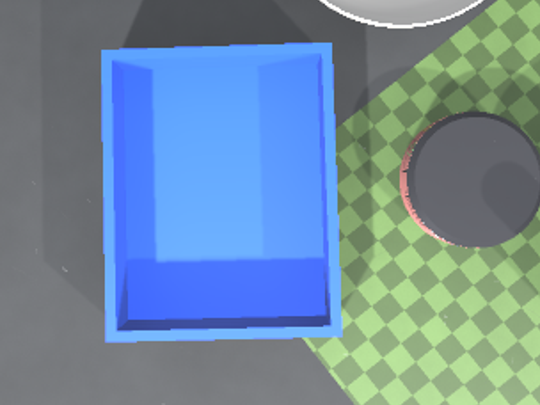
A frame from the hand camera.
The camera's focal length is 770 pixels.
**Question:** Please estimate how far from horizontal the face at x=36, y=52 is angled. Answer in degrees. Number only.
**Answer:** 0

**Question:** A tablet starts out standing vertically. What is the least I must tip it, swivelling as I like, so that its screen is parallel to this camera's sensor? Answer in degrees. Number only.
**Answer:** 89

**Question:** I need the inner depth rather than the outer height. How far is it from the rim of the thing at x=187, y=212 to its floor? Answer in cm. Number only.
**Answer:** 4.0

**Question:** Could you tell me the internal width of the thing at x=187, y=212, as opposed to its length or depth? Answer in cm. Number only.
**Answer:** 12.9

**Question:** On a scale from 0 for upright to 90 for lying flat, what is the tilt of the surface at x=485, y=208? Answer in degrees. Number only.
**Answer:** 90

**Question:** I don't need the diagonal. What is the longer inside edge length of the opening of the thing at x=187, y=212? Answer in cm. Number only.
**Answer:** 16.4

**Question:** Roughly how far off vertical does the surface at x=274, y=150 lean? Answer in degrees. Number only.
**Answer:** 90

